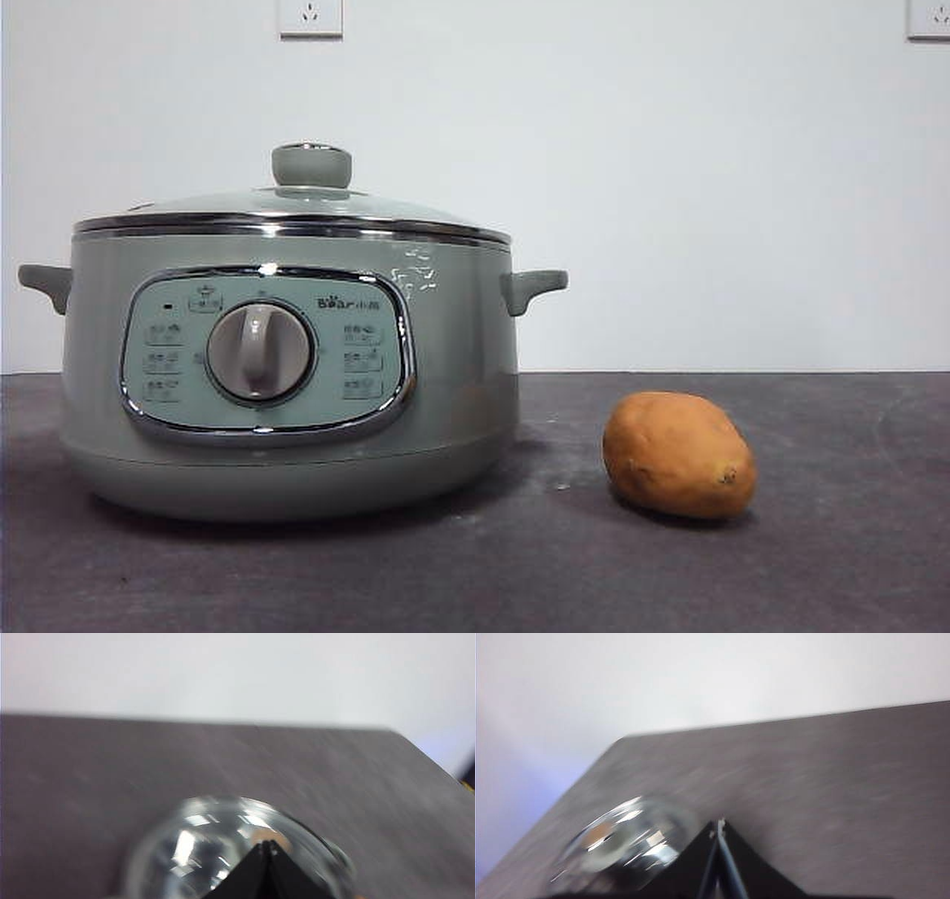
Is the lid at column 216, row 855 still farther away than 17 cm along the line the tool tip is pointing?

Yep.

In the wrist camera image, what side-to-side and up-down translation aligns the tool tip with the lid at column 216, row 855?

Left: 6.1 cm / down: 17.1 cm.

